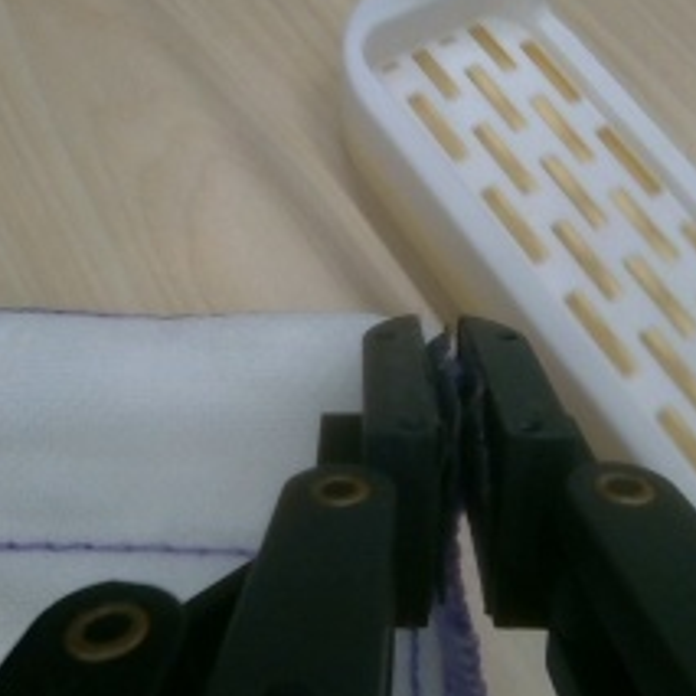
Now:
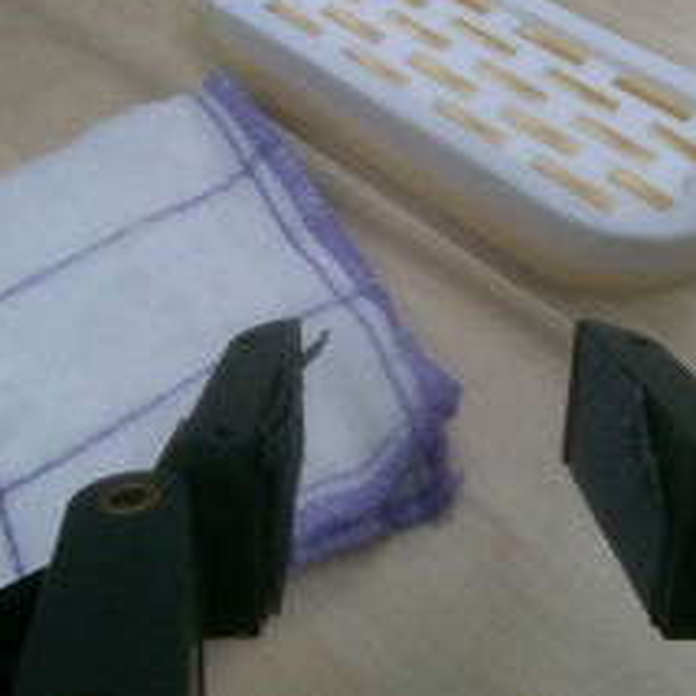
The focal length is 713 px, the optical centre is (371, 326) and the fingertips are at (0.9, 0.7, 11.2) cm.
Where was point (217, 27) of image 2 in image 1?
[347, 110]
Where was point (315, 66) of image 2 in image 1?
[441, 206]
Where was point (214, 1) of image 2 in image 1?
[353, 85]
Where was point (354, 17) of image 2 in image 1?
[507, 149]
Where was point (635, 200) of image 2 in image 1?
out of view
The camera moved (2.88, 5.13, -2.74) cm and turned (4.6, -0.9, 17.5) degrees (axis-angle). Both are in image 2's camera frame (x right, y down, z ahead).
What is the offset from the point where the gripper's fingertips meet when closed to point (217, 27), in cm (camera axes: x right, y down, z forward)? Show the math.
Same point in image 1: (347, 110)
Lens distortion: small
With the camera's turn undone = (347, 110) rotated by (-4.6, 0.9, -17.5) degrees = (304, 186)
Parallax in y = 186 - 27 = 159 px
Pixels from centre = 186 - 326 = -140 px
Depth = (focal length · move down - pixels from centre · move ahead) / parallax = (713 · 5.13 - (-140) · (-2.74)) / 159 = (3657.69 - 383.6) / 159 = 3274.09 / 159 = 20.6 cm
Right of the camera = (x - centre x) · depth / focal length = (217 - 371) · 20.6 / 713 = -4.4 cm
Down from the camera = (y - centre y) · depth / focal length = (27 - 326) · 20.6 / 713 = -8.6 cm
From the fingertips = (right, down, depth) - fingertips = (-4.4, -8.6, 20.6) - (0.9, 0.7, 11.2) = (-5.3, -9.3, 9.4) cm
If I closed now, would that point be between the fingertips? no
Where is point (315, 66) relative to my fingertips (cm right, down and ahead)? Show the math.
Same point in image 1: (441, 206)
Lens distortion: small
With the camera's turn undone = (441, 206) rotated by (-4.6, 0.9, -17.5) degrees = (421, 246)
Parallax in y = 246 - 66 = 180 px
Pixels from centre = 246 - 326 = -80 px
Depth = (focal length · move down - pixels from centre · move ahead) / parallax = (713 · 5.13 - (-80) · (-2.74)) / 180 = (3657.69 - 219.2) / 180 = 3438.49 / 180 = 19.1 cm
Right of the camera = (x - centre x) · depth / focal length = (315 - 371) · 19.1 / 713 = -1.5 cm
Down from the camera = (y - centre y) · depth / focal length = (66 - 326) · 19.1 / 713 = -7.0 cm
From the fingertips = (right, down, depth) - fingertips = (-1.5, -7.0, 19.1) - (0.9, 0.7, 11.2) = (-2.4, -7.7, 7.9) cm
If I closed now, would that point be between the fingertips? no
